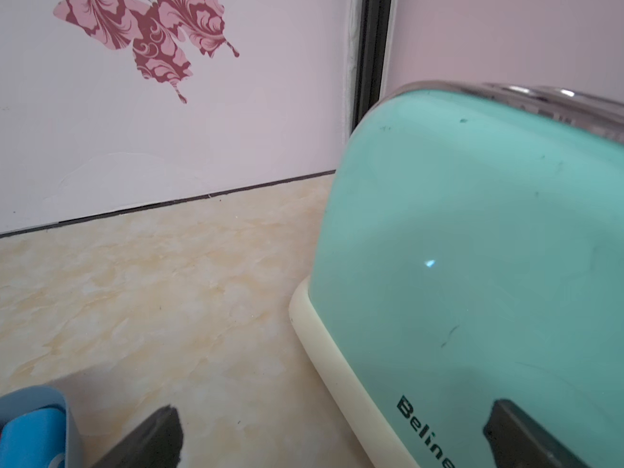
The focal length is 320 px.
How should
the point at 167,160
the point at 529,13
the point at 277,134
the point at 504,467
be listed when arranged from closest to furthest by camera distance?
1. the point at 504,467
2. the point at 529,13
3. the point at 167,160
4. the point at 277,134

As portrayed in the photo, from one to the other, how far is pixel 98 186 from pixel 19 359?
23.9cm

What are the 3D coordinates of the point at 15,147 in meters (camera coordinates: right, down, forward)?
(-0.343, -0.093, 0.401)

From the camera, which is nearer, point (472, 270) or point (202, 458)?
point (472, 270)

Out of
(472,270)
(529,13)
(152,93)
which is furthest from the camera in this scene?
(152,93)

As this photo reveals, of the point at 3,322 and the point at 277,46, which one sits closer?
the point at 3,322

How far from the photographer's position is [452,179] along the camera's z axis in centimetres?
12.2

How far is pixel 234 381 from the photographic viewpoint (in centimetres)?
25.7

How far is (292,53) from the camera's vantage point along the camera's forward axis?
47.2cm

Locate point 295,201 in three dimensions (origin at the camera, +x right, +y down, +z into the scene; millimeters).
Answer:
(-22, -45, 479)

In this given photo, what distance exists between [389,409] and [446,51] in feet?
1.254

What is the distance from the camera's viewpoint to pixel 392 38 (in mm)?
462

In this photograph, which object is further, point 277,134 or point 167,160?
point 277,134

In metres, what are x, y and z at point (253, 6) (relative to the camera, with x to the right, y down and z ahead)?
(-0.074, -0.274, 0.427)

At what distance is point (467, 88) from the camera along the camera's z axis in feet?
0.426

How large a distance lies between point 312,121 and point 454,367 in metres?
0.465

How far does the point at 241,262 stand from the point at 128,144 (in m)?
0.226

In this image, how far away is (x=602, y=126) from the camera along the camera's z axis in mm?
95

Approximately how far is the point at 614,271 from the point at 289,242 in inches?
13.27

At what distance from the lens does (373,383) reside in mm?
185

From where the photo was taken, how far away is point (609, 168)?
8.6cm

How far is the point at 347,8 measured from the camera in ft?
1.544

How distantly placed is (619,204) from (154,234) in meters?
0.430
